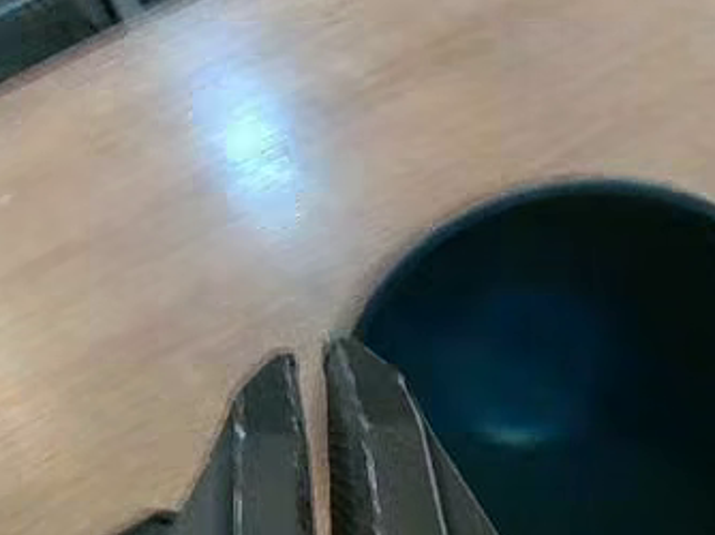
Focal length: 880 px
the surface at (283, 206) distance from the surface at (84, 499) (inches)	5.9
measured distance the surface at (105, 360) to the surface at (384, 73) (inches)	8.0
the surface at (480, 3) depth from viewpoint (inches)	18.1
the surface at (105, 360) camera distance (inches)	12.5
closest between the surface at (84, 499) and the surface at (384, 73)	surface at (84, 499)
